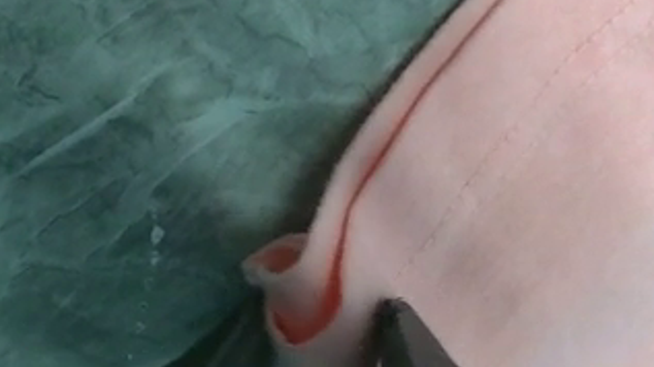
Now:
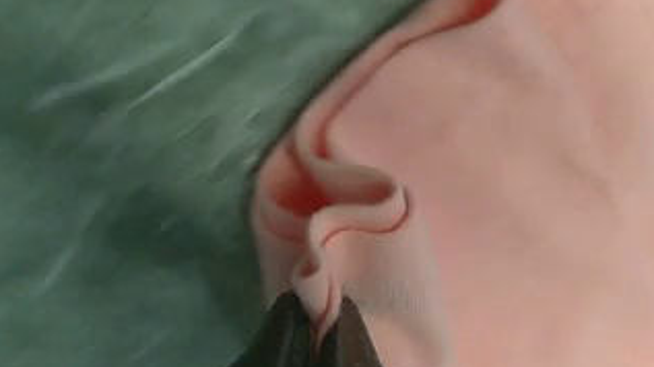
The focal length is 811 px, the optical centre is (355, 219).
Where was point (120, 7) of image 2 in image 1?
[1, 64]
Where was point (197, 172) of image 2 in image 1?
[95, 245]
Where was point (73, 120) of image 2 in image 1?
out of view
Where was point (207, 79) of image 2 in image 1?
[104, 143]
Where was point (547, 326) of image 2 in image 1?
out of view
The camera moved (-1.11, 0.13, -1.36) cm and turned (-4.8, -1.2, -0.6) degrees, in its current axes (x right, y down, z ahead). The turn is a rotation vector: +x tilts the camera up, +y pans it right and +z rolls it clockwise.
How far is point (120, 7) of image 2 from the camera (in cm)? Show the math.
Match in image 1: (1, 64)
Lens distortion: small
Without the rotation = (1, 64) rotated by (4.8, 1.2, 0.6) degrees = (16, -10)
Parallax in x = 16 - 120 = -104 px
Pixels from centre = 16 - 355 = -339 px
Depth = (focal length * move right - pixels from centre * move ahead) / parallax = (811 * (-1.11) - (-339) * (-1.36)) / (-104) = (-900.21 - 461.04) / (-104) = -1361.25 / (-104) = 13.1 cm
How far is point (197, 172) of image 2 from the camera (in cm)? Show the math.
Match in image 1: (95, 245)
Lens distortion: small
Without the rotation = (95, 245) rotated by (4.8, 1.2, 0.6) degrees = (113, 174)
Parallax in x = 113 - 197 = -84 px
Pixels from centre = 113 - 355 = -242 px
Depth = (focal length * move right - pixels from centre * move ahead) / parallax = (811 * (-1.11) - (-242) * (-1.36)) / (-84) = (-900.21 - 329.12) / (-84) = -1229.33 / (-84) = 14.6 cm
